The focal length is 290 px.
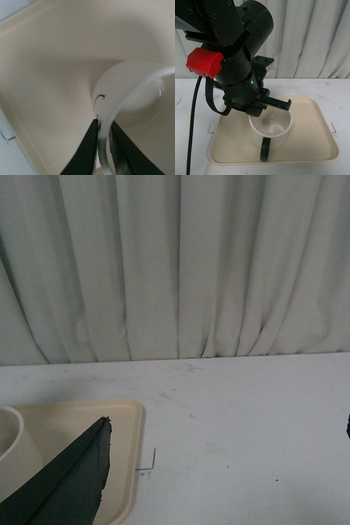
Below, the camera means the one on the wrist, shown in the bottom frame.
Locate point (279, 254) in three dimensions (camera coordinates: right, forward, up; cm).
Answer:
(17.3, 47.4, 16.0)

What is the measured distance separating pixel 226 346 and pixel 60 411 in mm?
335

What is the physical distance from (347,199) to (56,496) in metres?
0.554

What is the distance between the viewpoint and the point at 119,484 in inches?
14.53

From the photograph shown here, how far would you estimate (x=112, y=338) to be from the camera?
0.581m

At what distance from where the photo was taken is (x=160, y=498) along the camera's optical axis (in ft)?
1.147

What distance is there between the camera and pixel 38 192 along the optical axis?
42.9 centimetres

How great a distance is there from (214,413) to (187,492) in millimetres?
148

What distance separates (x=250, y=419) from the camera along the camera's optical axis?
458 mm

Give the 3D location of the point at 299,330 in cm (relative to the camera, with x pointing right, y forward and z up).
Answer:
(25.2, 57.3, 3.9)

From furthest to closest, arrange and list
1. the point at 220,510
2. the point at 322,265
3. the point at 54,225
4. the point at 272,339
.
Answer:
1. the point at 272,339
2. the point at 322,265
3. the point at 54,225
4. the point at 220,510

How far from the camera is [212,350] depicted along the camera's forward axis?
602mm

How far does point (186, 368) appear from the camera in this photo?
590 millimetres

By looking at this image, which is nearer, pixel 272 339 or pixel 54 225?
pixel 54 225

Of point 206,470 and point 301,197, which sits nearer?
point 206,470

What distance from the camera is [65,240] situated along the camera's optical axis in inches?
18.77

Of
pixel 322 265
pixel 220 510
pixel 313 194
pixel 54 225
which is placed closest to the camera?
pixel 220 510

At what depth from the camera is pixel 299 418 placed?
45.2cm

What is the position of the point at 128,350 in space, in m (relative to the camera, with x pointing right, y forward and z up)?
(-0.096, 0.604, -0.002)

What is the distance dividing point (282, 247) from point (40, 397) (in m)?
0.493

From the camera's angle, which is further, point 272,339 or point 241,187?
point 272,339

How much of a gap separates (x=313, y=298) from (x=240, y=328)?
149mm

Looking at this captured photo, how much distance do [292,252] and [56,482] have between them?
499mm
